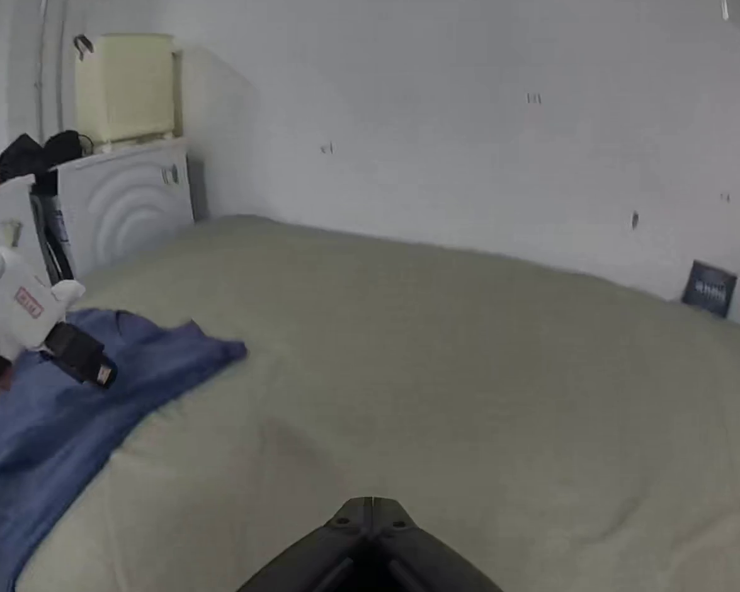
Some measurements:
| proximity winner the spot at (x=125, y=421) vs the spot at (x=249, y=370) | spot at (x=125, y=421) |
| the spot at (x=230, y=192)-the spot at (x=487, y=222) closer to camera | spot at (x=487, y=222) |
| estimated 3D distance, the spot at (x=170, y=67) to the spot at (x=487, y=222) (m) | 1.420 |
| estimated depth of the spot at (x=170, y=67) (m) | 1.185 |
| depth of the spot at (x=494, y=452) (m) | 0.331 |
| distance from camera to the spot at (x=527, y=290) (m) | 0.736 |
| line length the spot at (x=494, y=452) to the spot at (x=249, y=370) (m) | 0.319 |
